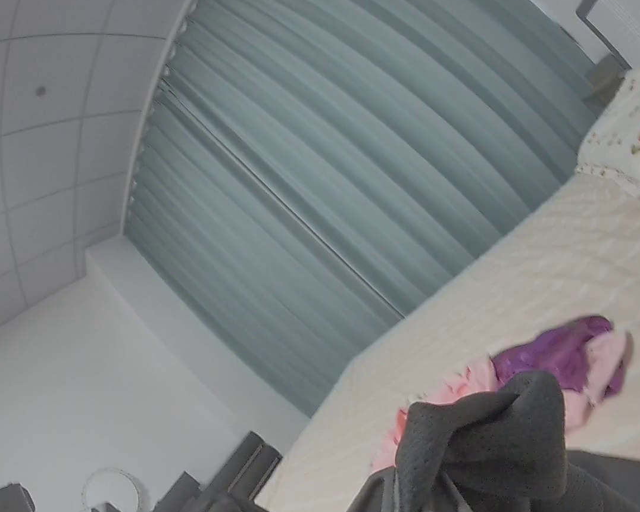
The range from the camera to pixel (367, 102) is 157 centimetres.
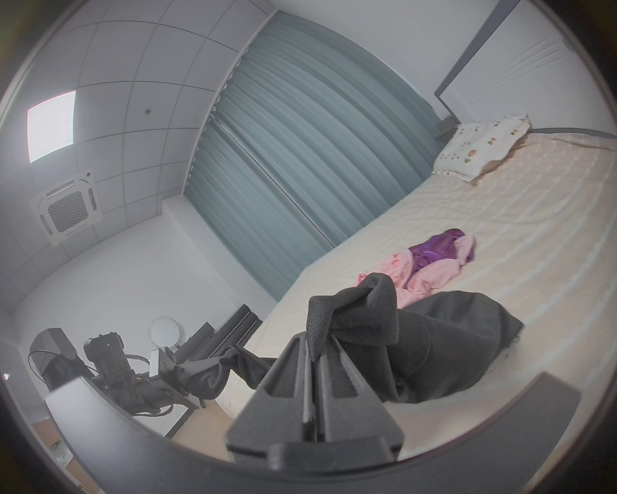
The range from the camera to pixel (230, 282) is 257 centimetres.
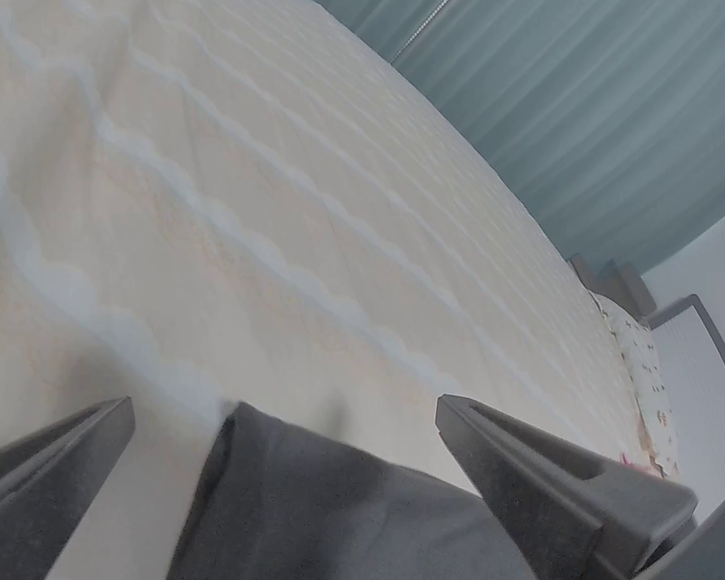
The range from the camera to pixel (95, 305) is 8 centimetres.
